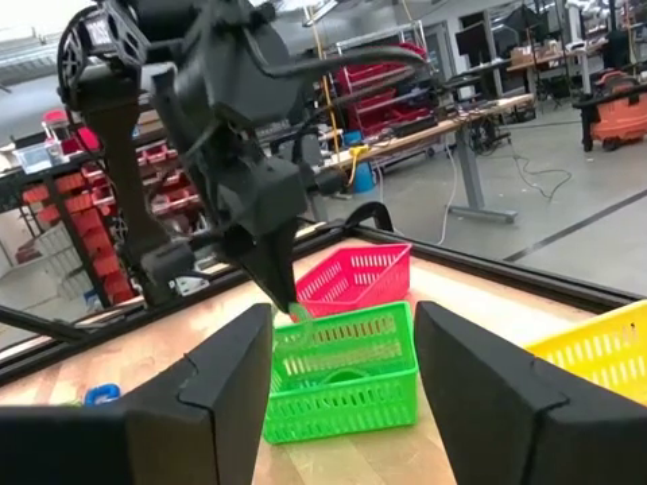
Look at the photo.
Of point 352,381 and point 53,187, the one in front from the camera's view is point 352,381.
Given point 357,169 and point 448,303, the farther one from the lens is point 357,169.
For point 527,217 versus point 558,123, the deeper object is point 558,123.
